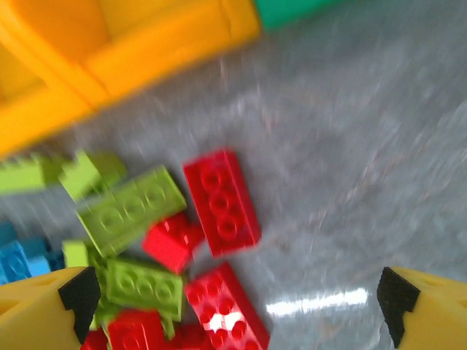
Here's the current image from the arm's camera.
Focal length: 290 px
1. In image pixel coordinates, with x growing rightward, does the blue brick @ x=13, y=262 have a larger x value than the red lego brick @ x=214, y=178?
no
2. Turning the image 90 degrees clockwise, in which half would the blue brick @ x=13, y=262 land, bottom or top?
top
